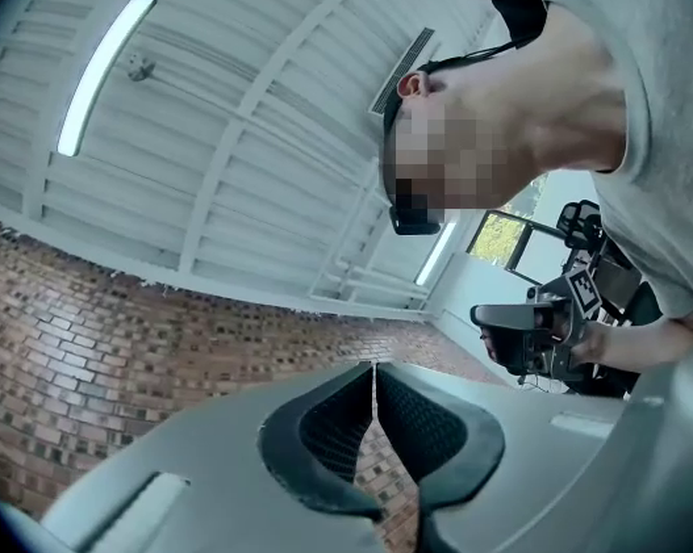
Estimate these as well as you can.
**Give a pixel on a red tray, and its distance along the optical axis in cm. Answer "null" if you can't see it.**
null

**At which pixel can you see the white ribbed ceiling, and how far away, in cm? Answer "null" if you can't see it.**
x=207, y=117, 107 cm

